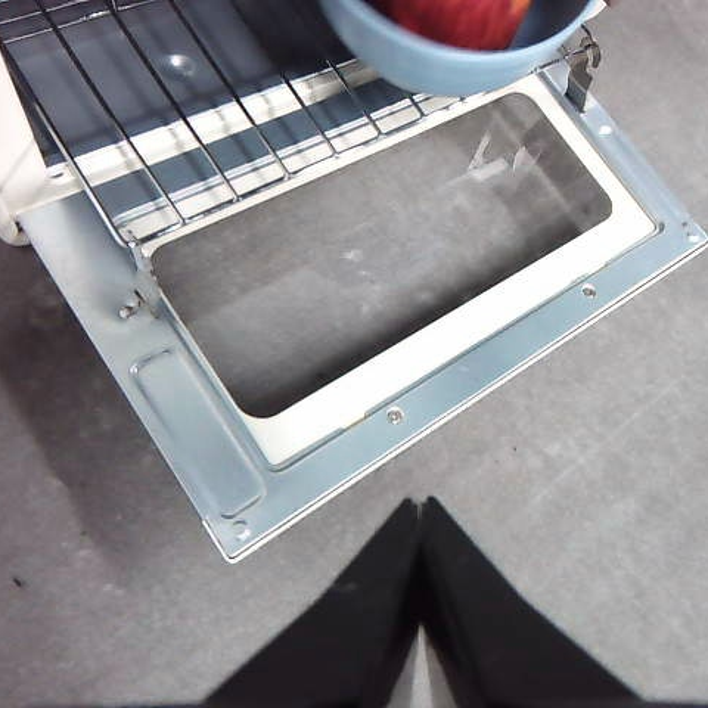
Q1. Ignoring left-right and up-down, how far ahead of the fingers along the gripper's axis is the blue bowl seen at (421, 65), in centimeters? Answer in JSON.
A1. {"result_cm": 17.3}

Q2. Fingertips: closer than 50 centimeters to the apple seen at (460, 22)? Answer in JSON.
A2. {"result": true}

